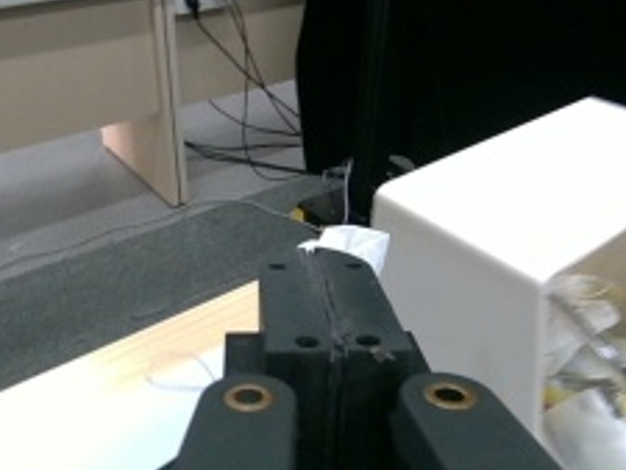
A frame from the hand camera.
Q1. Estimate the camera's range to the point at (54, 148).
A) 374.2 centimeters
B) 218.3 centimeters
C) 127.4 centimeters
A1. B) 218.3 centimeters

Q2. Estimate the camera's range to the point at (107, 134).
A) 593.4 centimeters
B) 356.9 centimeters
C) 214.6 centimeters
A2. C) 214.6 centimeters

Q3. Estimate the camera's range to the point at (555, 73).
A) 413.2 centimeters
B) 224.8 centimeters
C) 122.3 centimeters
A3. C) 122.3 centimeters

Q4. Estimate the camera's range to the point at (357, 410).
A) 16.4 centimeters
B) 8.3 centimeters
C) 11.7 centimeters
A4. B) 8.3 centimeters

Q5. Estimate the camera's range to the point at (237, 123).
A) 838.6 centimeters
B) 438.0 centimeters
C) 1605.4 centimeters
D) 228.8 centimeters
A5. D) 228.8 centimeters

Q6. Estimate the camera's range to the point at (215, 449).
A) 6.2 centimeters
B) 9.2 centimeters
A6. A) 6.2 centimeters

